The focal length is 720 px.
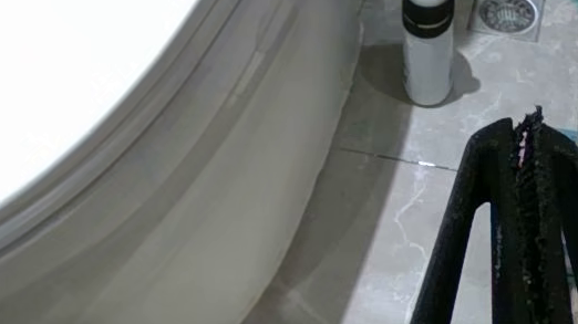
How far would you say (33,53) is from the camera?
0.406 m

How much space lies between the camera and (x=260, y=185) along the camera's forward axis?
2.338 ft

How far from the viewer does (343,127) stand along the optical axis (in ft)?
2.903

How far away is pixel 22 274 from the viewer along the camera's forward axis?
406 mm

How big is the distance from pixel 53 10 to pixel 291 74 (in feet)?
1.122

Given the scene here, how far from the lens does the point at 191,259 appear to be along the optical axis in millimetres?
654

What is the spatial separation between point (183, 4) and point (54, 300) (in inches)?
7.58

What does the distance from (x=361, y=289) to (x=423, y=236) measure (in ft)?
0.304

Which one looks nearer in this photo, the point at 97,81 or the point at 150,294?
the point at 97,81

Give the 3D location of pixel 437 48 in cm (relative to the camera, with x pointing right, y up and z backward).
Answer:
(16.8, 13.0, -79.5)

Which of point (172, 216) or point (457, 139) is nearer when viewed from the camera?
point (172, 216)

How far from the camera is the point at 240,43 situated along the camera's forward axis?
48.0 centimetres

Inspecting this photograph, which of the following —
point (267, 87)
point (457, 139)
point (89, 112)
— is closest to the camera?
point (89, 112)

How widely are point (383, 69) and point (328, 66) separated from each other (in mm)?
119

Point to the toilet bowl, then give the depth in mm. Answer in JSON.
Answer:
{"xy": [203, 255], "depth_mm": 664}

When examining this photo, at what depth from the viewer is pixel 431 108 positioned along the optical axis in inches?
34.67

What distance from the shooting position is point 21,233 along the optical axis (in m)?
0.383

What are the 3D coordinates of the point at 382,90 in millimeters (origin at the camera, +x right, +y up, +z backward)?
(119, 92, -909)
